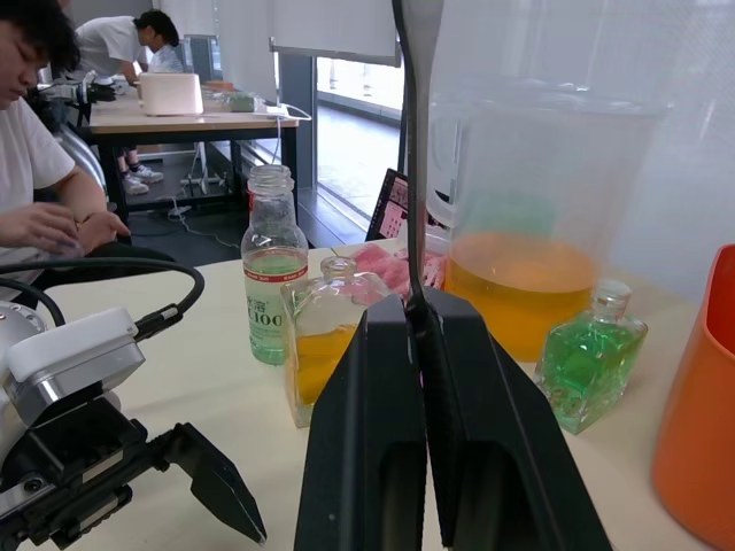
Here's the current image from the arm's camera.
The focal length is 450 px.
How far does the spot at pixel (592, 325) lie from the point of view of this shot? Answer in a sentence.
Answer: In this image, the depth of the spot at pixel (592, 325) is roughly 0.398 metres.
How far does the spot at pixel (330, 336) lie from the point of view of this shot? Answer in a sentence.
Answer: In this image, the depth of the spot at pixel (330, 336) is roughly 0.363 metres.
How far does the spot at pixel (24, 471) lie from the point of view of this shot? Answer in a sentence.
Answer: In this image, the depth of the spot at pixel (24, 471) is roughly 0.199 metres.
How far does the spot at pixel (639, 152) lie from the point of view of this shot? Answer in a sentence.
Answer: In this image, the depth of the spot at pixel (639, 152) is roughly 0.418 metres.
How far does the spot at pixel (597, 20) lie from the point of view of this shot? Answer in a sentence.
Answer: In this image, the depth of the spot at pixel (597, 20) is roughly 0.787 metres.
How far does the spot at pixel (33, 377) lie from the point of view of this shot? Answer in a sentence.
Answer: In this image, the depth of the spot at pixel (33, 377) is roughly 0.180 metres.
